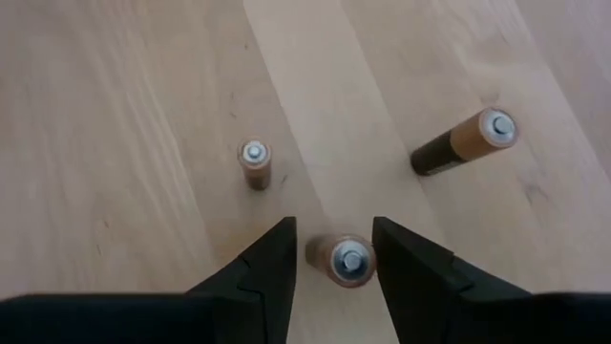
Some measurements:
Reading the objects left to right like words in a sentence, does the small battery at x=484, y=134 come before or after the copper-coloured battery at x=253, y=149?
After
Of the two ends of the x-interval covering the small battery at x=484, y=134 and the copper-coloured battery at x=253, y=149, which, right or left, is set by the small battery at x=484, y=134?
Right
